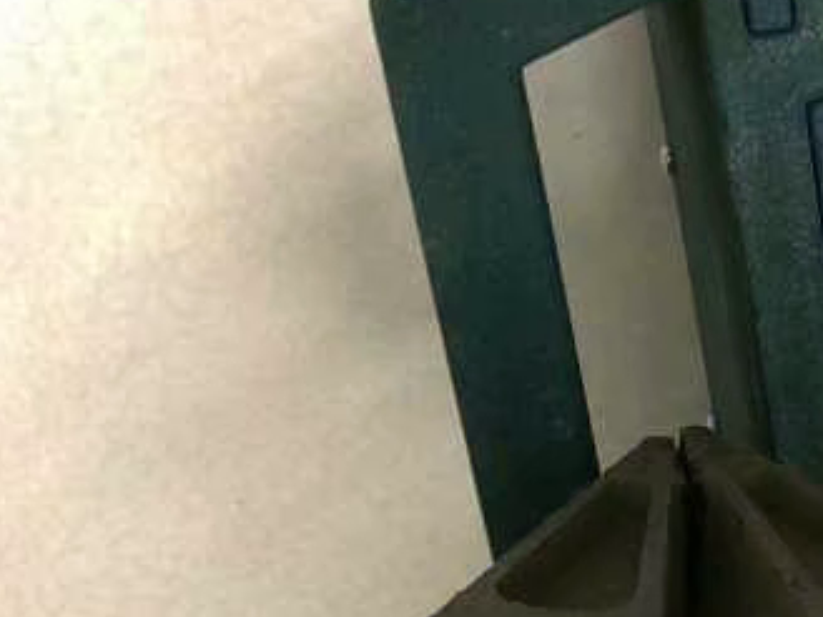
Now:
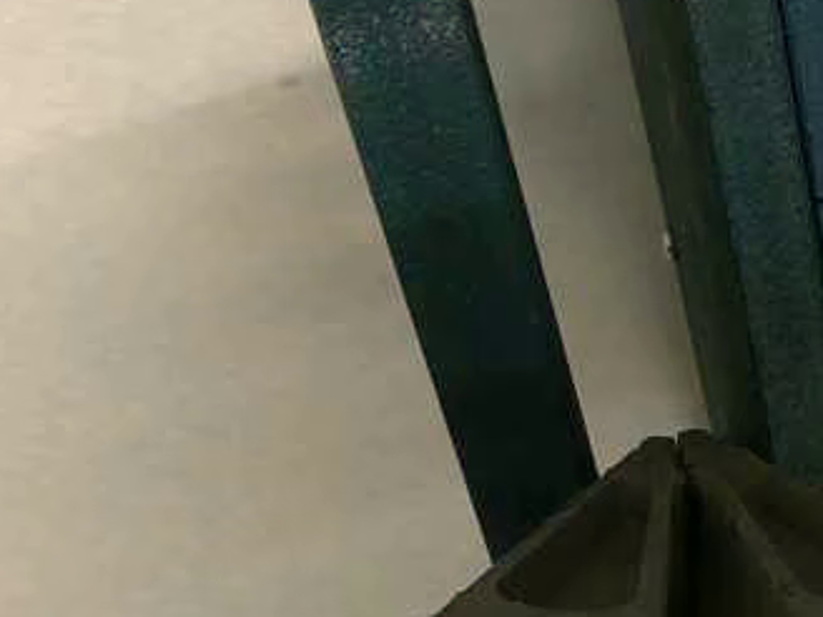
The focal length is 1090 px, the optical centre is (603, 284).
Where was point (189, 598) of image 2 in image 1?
out of view
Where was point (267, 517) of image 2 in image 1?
out of view
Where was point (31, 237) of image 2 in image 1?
out of view
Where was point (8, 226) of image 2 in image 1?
out of view
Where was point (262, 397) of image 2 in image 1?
out of view
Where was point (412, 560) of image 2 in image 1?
out of view
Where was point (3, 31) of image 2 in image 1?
out of view
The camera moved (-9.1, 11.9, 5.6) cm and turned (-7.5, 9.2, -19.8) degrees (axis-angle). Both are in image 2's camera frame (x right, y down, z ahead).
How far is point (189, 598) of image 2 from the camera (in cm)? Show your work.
Match in image 1: out of view, so can't triangulate
Estimated depth: about 23.1 cm
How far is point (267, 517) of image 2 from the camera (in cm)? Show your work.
Match in image 1: out of view, so can't triangulate
Estimated depth: about 22.6 cm
